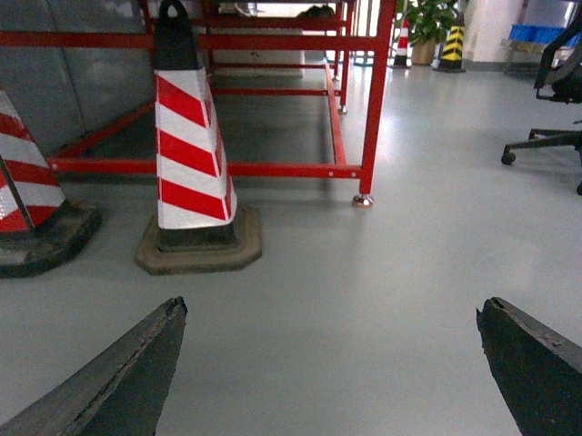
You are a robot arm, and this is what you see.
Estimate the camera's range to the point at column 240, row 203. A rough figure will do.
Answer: The depth is 1.30 meters.
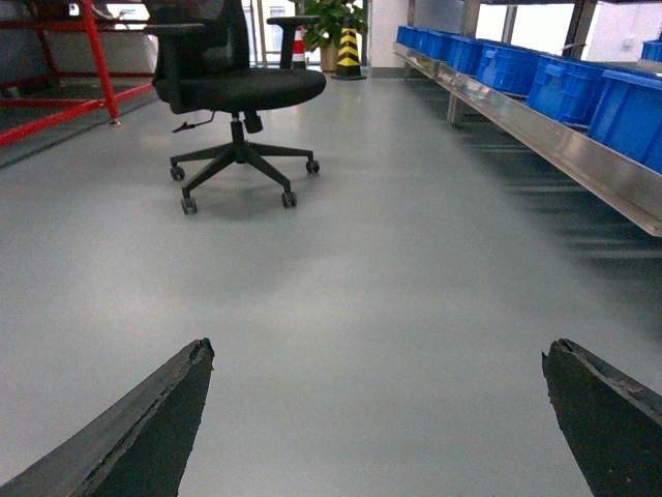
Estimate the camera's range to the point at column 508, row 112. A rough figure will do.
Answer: The depth is 1.44 meters.
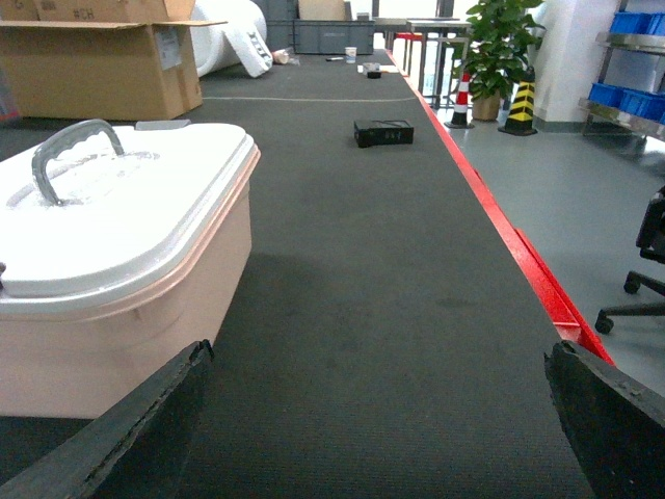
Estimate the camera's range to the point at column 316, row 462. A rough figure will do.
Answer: The depth is 0.32 meters.
